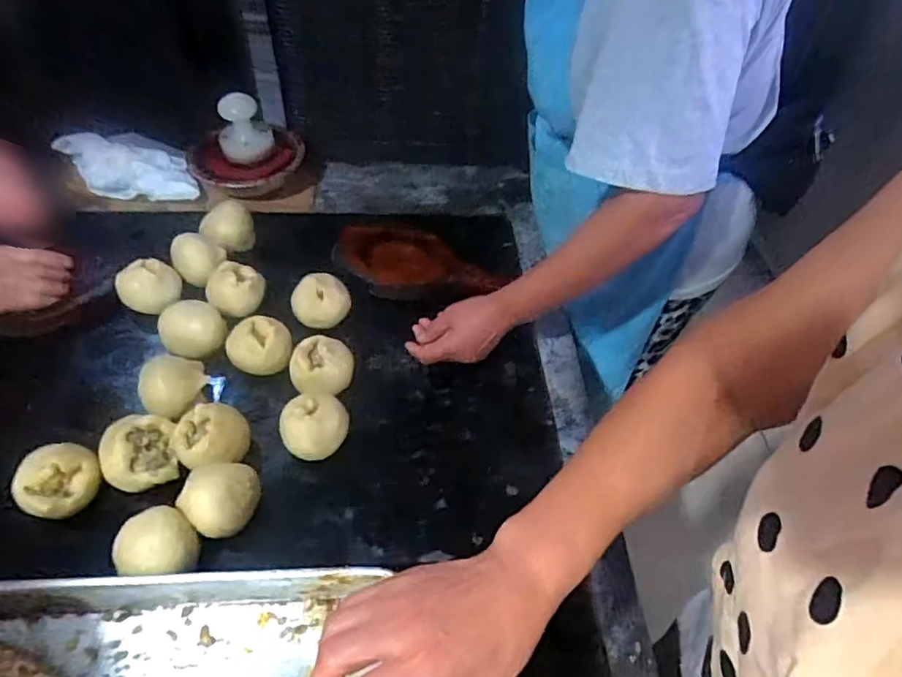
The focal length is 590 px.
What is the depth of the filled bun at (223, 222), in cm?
85.5
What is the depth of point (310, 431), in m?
0.623
